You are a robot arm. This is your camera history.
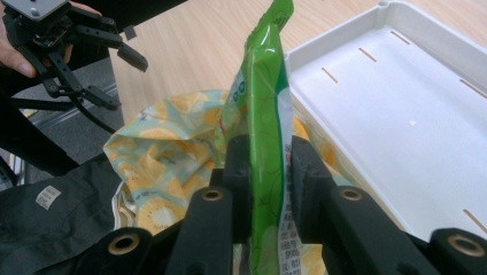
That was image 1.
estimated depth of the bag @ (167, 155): 0.29 metres
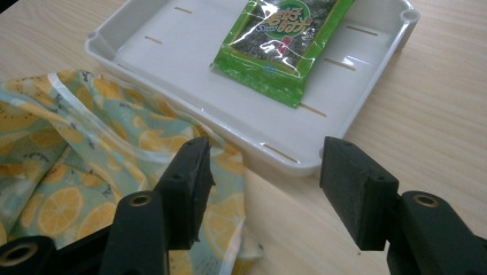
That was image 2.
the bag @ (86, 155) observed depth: 0.23 metres
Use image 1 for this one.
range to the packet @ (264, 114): 0.08 metres
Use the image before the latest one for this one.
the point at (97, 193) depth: 0.39 metres
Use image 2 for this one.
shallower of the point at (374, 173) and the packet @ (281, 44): The point at (374, 173)
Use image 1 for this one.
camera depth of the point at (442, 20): 0.36 metres
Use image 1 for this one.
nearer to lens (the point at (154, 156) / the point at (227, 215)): The point at (227, 215)
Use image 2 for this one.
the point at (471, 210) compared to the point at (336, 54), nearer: The point at (471, 210)
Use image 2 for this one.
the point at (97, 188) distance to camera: 0.25 metres
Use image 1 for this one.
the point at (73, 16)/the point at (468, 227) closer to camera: The point at (468, 227)
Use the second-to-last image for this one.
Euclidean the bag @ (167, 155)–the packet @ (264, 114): 0.23 metres
